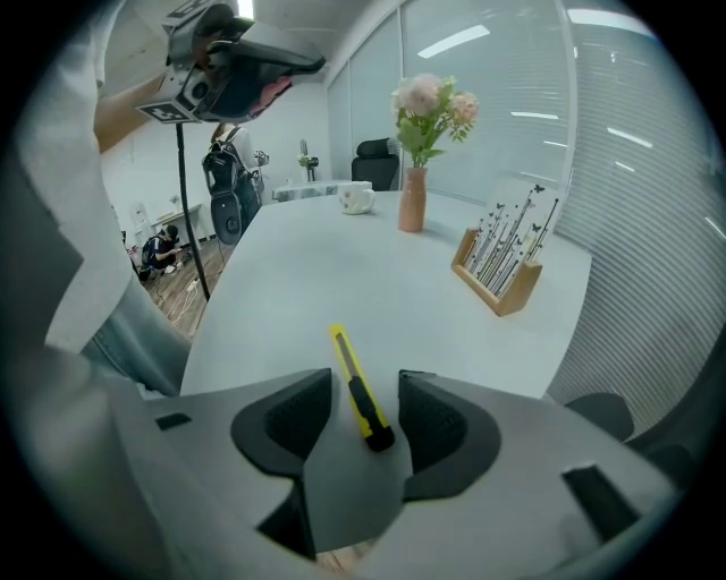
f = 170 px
Q: Where along the depth axis is the yellow utility knife, counting from the camera?
A: about 10.0 cm
Q: How far away from the viewer does the spot at pixel [349, 235] sit?
A: about 34.3 cm
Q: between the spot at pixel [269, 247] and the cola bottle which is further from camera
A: I can't spot any cola bottle.
Q: Tell which is farther away: the spot at pixel [506, 381] or the spot at pixel [362, 237].
A: the spot at pixel [362, 237]
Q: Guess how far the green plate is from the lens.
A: There isn't a green plate in this view.
